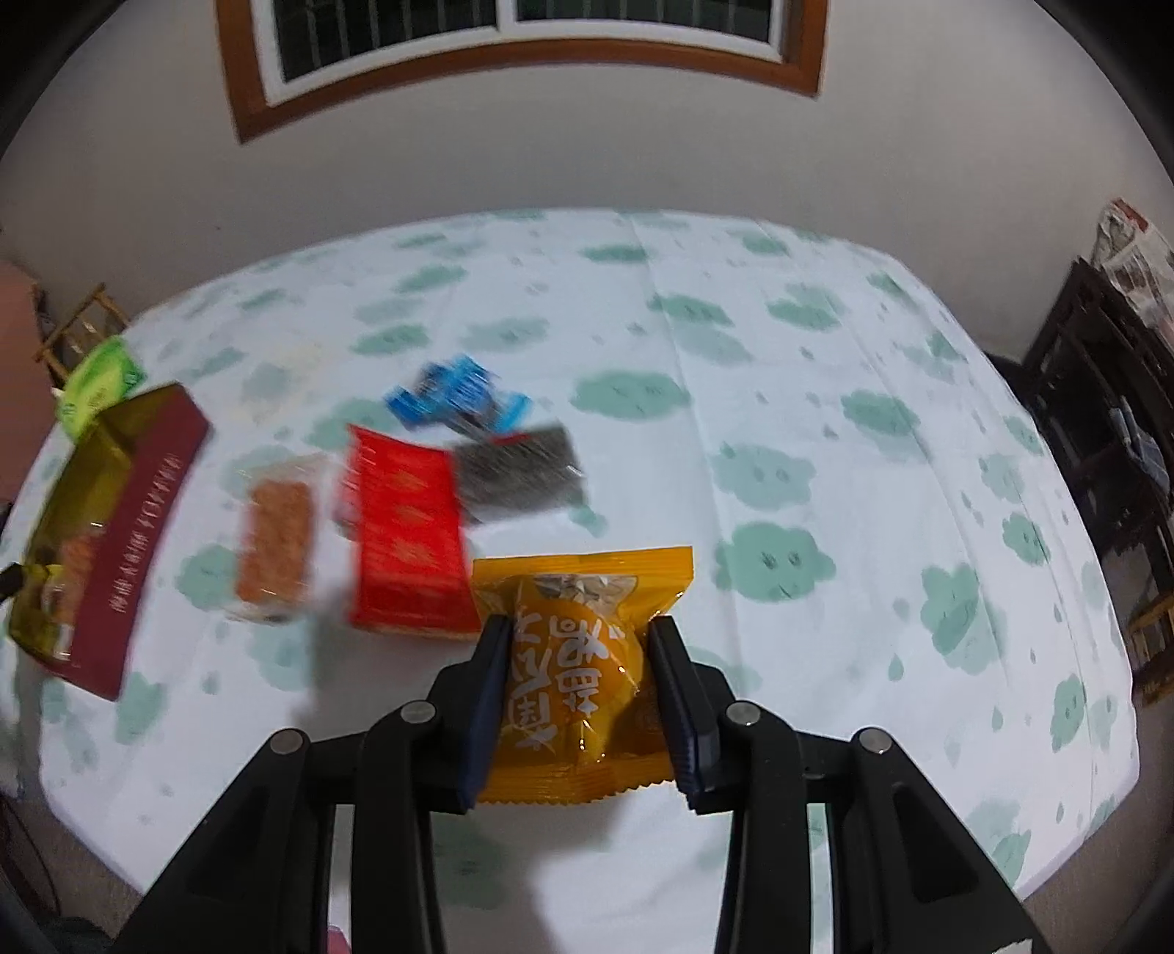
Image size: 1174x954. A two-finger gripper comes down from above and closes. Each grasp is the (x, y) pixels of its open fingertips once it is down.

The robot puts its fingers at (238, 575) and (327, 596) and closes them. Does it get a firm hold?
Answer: Yes

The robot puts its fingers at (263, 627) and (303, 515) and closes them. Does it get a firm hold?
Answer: No

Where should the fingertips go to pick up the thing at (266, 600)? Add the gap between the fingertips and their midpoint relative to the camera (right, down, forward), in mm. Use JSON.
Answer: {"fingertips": [[224, 578], [345, 605]], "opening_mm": 90, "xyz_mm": [-154, 43, 191]}

